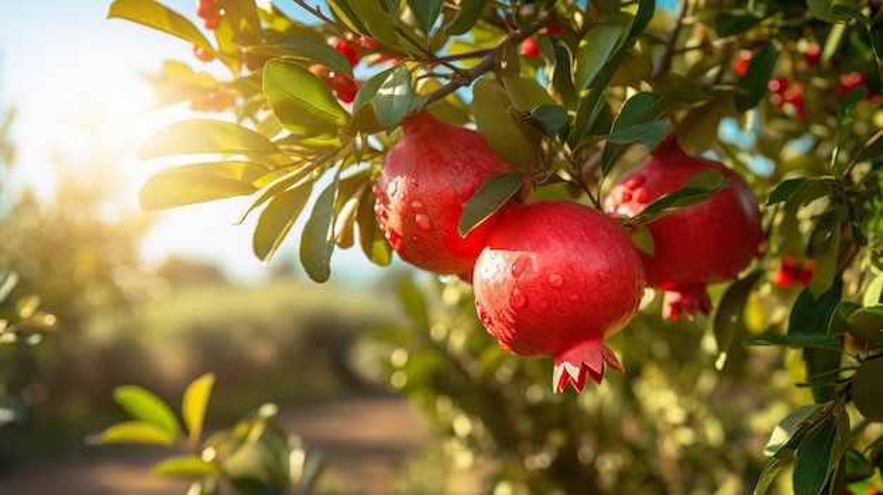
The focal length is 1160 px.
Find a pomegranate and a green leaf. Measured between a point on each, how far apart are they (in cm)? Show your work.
Pomegranate: pixel (559, 286), depth: about 59.0 cm
Green leaf: pixel (205, 140), depth: about 64.2 cm
Offset in the image plane: about 20.6 cm
Depth offset = 64.2 - 59.0 = 5.2 cm
Total distance = sqrt(offset in the image plane^2 + depth offset^2) = sqrt(20.6^2 + 5.2^2) = 21.2 cm
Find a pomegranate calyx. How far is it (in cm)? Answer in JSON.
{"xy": [583, 365], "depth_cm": 59.9}
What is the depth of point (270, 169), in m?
0.666
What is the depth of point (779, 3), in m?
0.809
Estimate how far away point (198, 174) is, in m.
0.641
